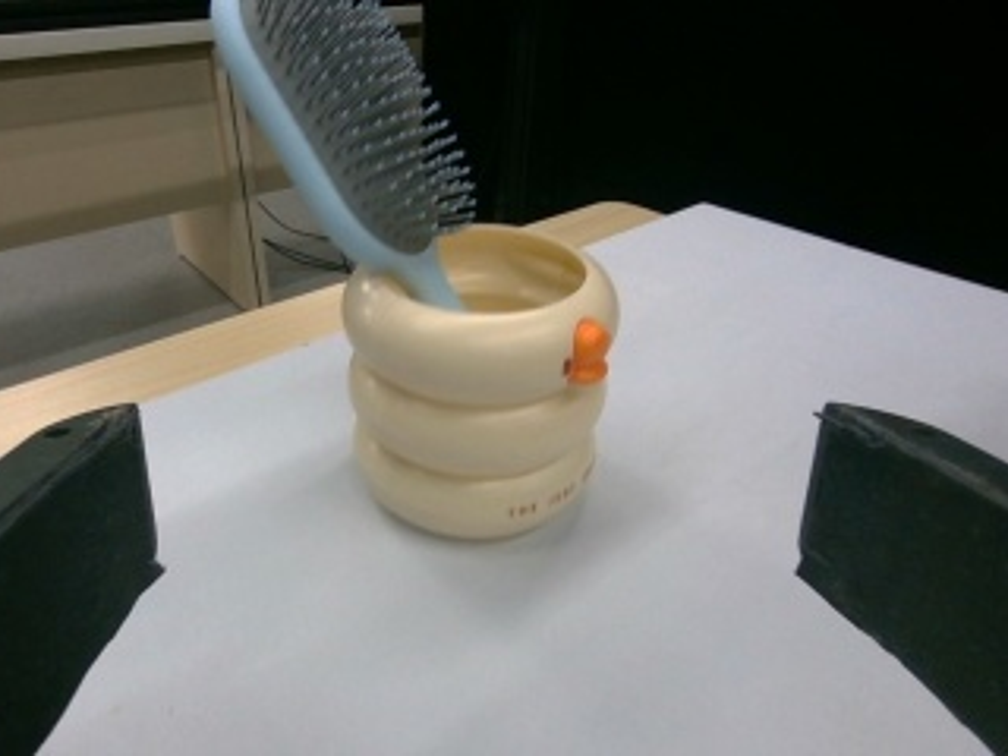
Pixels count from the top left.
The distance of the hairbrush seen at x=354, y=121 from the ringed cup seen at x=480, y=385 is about 9.5 centimeters.
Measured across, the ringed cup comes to 9.3 centimeters.
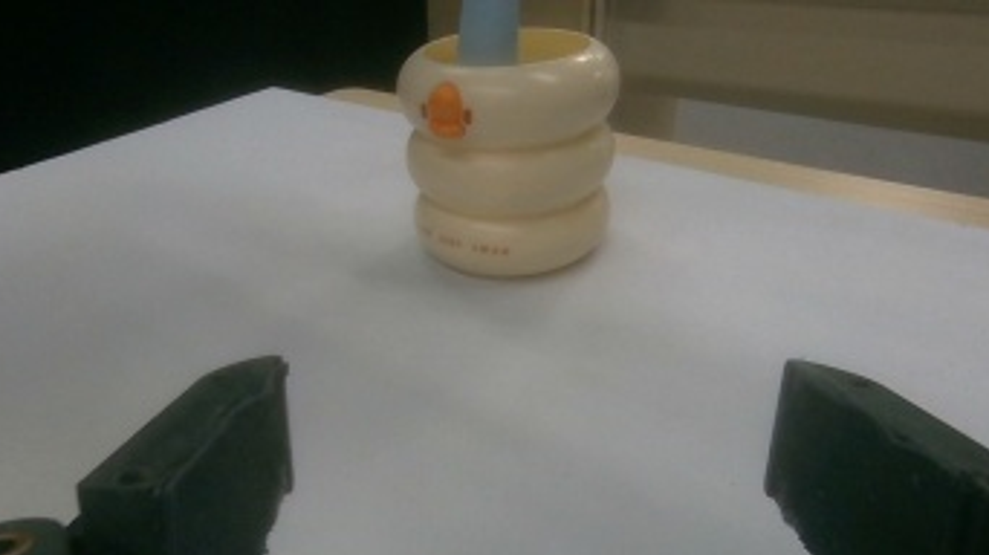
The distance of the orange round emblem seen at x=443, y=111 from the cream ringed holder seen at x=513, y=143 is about 3.3 centimeters.
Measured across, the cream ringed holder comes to 9.6 centimeters.
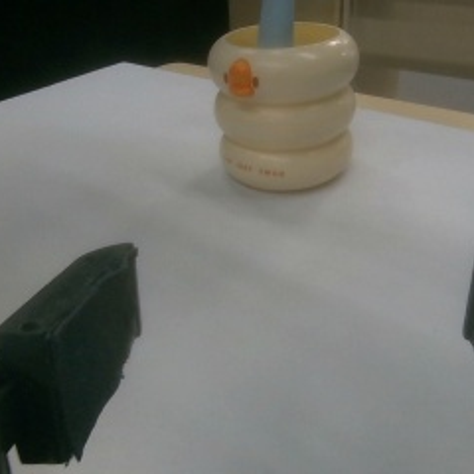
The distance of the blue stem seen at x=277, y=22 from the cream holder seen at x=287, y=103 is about 5.2 centimeters.
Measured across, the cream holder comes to 9.7 centimeters.
